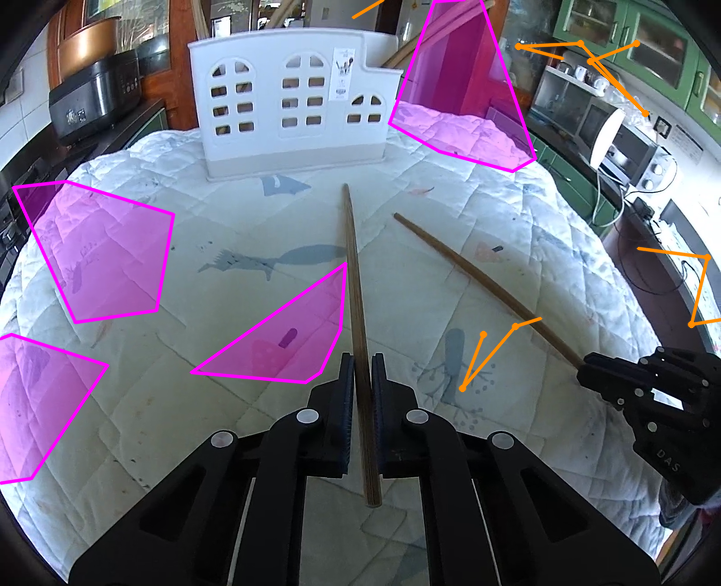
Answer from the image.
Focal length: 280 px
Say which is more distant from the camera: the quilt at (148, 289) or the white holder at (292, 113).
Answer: The white holder.
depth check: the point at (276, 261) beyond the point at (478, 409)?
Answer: Yes.
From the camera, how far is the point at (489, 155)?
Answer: Roughly 34.2 centimetres.
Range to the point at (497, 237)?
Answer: Roughly 22.8 centimetres.
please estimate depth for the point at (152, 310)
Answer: Roughly 14.2 centimetres.
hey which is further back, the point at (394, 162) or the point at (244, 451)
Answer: The point at (394, 162).
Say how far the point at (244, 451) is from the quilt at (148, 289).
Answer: Roughly 14.8 centimetres.
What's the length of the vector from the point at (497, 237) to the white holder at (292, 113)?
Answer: Roughly 21.4 centimetres.
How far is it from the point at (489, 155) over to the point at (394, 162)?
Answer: Roughly 17.1 centimetres.
